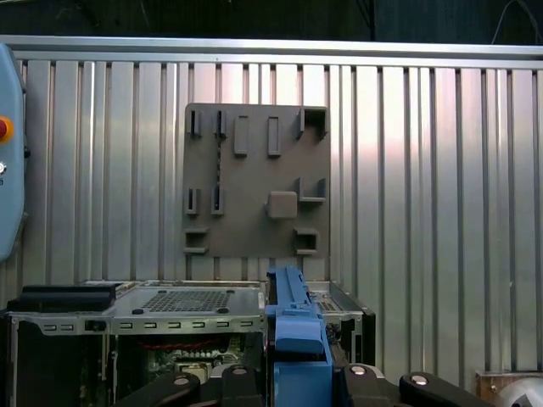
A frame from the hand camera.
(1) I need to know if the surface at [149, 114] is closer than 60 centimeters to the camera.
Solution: yes
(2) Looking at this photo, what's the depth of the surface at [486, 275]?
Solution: Looks like 49.2 centimeters.
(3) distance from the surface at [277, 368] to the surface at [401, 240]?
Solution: Just about 41.6 centimeters.
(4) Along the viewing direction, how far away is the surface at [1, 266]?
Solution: It's roughly 46.7 centimeters from the lens.
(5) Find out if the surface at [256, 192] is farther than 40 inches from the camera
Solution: no
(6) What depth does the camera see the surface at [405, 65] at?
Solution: 49.6 centimeters, roughly.
